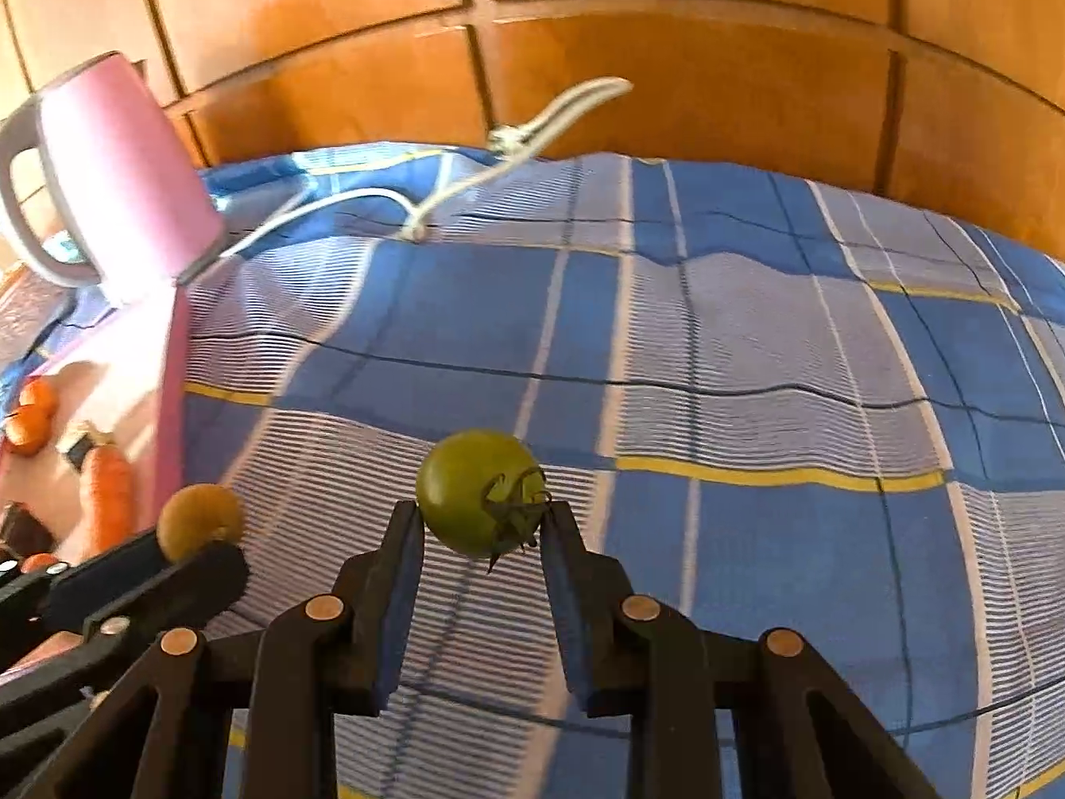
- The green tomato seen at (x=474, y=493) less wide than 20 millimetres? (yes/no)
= No
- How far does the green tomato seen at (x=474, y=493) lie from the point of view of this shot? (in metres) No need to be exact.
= 0.11
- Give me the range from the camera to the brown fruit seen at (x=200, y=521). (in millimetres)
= 121
